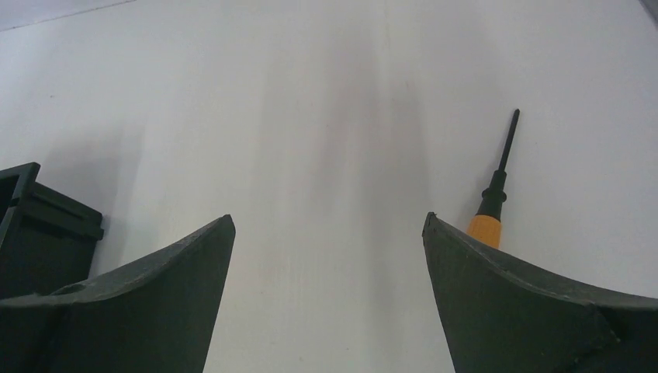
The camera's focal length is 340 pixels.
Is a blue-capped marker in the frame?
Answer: No
Give the range difference of the surface at 354,172 relative to the screwdriver at 496,194. Roughly is fine. Don't use digits.
Answer: Four centimetres
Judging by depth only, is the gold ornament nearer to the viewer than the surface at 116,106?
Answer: Not in the image
quick check: the surface at 278,336 or the surface at 178,210 closer to cam?
Answer: The surface at 278,336
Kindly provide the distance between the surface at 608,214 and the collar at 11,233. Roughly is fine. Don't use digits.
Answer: Collar not found
What distance separates the surface at 184,212 from the camera? Roughly is fine. Don't use digits.
Answer: Twenty-eight centimetres
